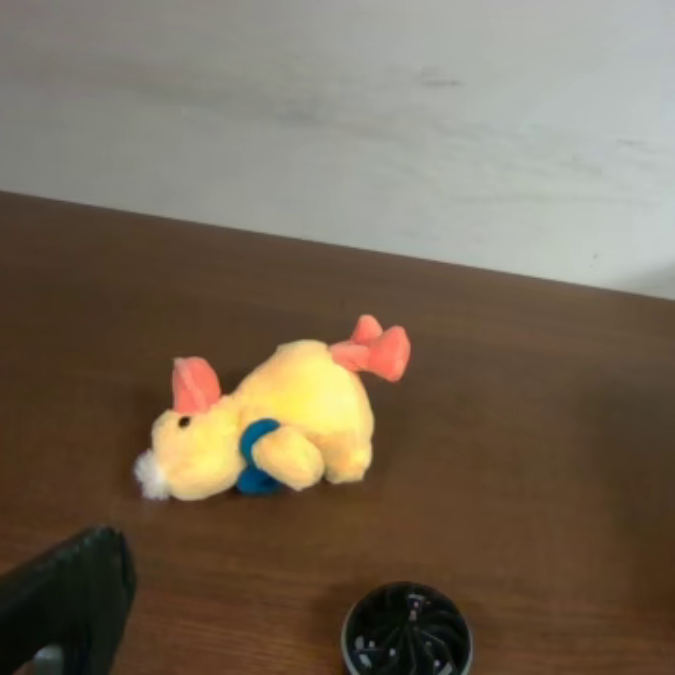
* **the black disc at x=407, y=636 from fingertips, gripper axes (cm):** 0.6 to the left; 13.6 down; 9.1 forward
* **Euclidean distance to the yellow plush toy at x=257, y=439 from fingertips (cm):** 22.2
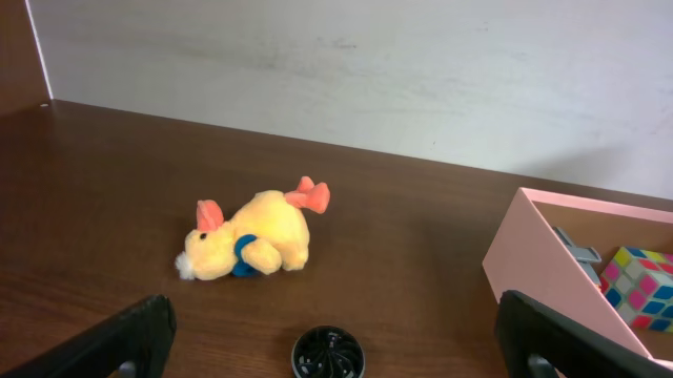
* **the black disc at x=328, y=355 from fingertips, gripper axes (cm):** 0.6 to the left; 13.1 down; 8.8 forward
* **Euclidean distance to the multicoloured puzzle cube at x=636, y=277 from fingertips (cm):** 37.4
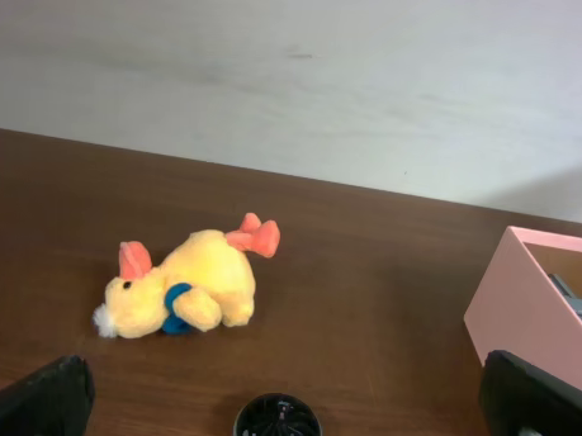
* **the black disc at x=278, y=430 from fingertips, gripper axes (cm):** 0.6 to the left; 13.1 down; 8.7 forward
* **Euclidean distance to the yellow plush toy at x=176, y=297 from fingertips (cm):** 21.3
